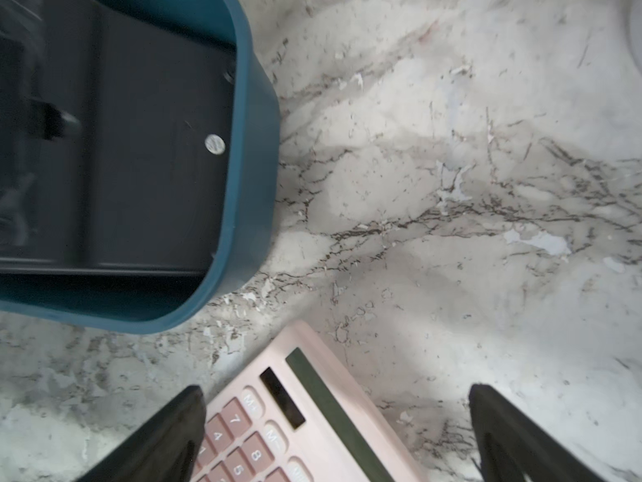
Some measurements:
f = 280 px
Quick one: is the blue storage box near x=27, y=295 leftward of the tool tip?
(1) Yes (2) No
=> 1
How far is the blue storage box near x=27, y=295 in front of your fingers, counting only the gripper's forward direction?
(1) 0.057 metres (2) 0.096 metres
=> 1
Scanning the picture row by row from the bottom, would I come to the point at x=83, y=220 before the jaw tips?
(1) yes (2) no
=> 2
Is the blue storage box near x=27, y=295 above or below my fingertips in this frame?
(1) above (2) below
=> 1
